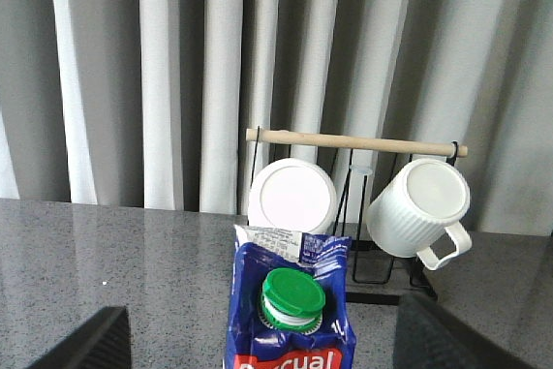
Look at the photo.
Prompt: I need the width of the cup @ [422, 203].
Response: Around 98 millimetres, I'd say.

